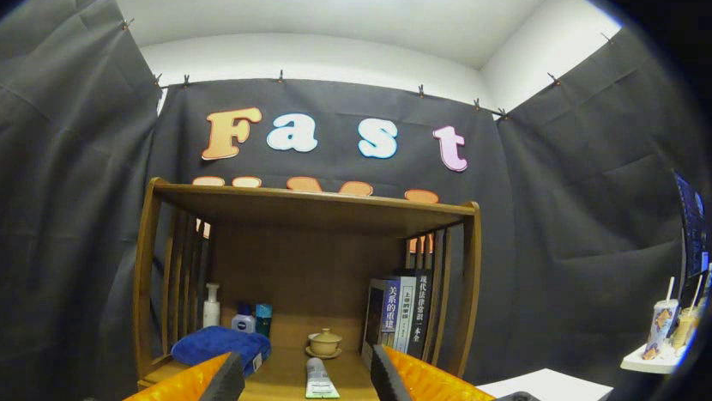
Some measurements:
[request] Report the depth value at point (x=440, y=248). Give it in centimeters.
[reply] 60.2
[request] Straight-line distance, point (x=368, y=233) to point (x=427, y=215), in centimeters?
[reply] 28.2
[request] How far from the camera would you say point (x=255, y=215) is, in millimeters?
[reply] 597
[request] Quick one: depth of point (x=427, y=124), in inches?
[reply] 59.3
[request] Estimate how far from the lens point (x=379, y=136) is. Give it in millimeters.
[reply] 1426
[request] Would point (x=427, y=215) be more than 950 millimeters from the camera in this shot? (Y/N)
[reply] N
